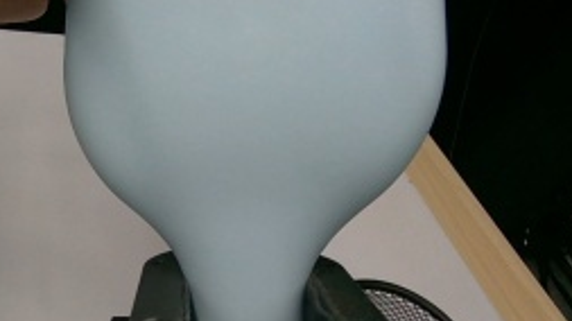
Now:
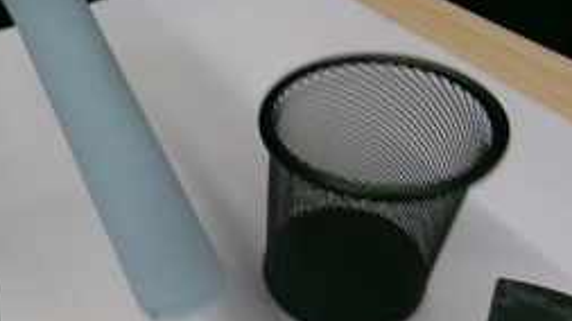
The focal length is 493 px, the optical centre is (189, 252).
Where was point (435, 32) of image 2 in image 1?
[441, 205]
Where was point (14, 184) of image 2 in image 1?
[37, 220]
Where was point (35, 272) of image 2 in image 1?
out of view
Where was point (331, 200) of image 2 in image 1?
out of view
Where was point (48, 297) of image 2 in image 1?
out of view
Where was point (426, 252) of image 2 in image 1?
out of view
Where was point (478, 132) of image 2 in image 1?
out of view
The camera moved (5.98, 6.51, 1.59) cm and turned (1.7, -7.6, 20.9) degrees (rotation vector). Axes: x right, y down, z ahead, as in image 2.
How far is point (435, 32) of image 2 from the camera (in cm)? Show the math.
Match in image 1: (441, 205)
Lens distortion: small
Corrected for the turn = (441, 205) rotated by (-1.7, 7.6, -20.9) degrees = (492, 111)
Disparity in y = 111 − 32 = 79 px
Pixels from centre = 111 − 252 = -141 px
Depth = (focal length × move down − pixels from centre × move ahead) ÷ disparity = (493 × 6.51 − (-141) × 1.59) ÷ 79 = (3209.43 − (-224.19)) ÷ 79 = 3433.62 ÷ 79 = 43.5 cm
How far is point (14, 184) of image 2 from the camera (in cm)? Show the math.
Match in image 1: (37, 220)
Lens distortion: small
Corrected for the turn = (37, 220) rotated by (-1.7, 7.6, -20.9) degrees = (106, 278)
Disparity in y = 278 − 184 = 94 px
Pixels from centre = 278 − 252 = 26 px
Depth = (focal length × move down − pixels from centre × move ahead) ÷ disparity = (493 × 6.51 − 26 × 1.59) ÷ 94 = (3209.43 − 41.34) ÷ 94 = 3168.09 ÷ 94 = 33.7 cm
